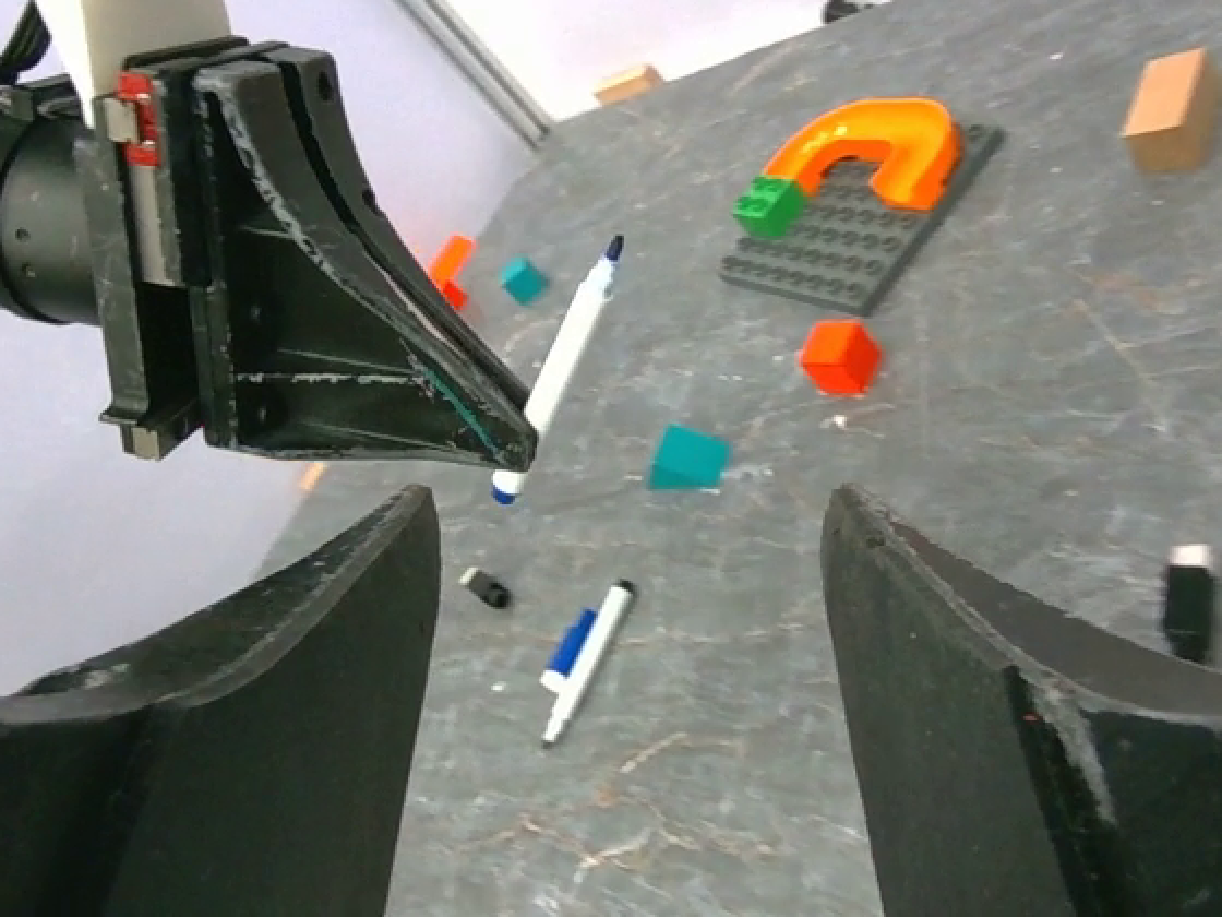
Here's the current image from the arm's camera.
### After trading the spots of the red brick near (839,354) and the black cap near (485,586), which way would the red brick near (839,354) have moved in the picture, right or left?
left

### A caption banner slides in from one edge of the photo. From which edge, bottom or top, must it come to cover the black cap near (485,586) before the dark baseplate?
bottom

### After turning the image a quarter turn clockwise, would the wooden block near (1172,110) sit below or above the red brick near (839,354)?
below

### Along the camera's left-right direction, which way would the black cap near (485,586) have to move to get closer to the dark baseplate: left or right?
right

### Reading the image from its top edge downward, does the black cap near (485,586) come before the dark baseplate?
no

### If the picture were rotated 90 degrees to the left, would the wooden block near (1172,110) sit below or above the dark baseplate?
above

